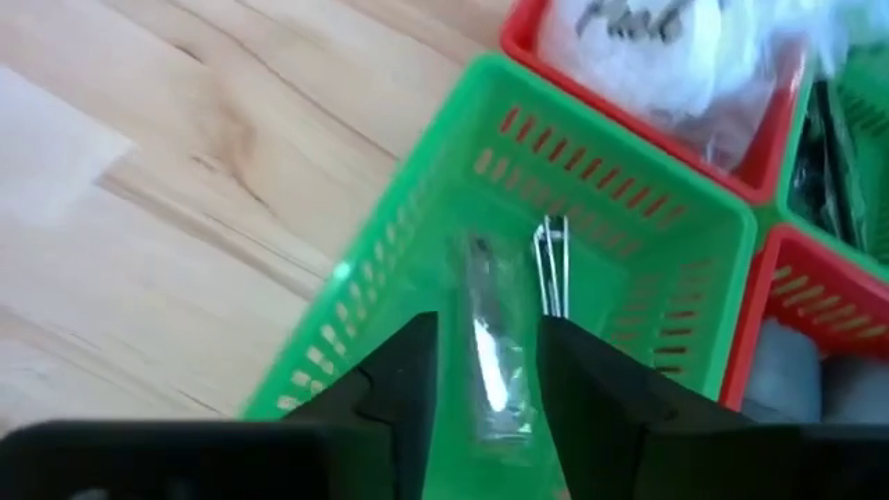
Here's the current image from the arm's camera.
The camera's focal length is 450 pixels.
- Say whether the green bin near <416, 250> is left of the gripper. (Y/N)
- Y
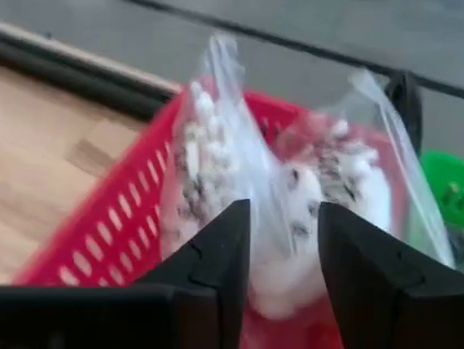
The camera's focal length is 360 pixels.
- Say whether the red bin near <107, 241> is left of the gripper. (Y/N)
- Y
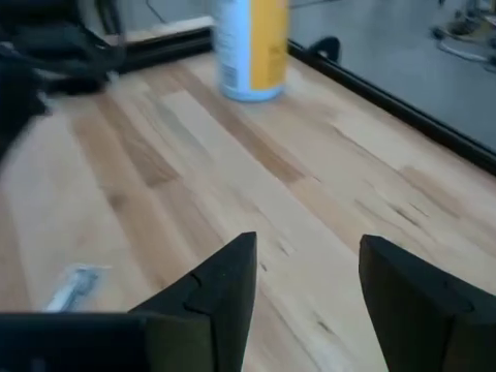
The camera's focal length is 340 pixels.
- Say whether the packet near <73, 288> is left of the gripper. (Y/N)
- Y
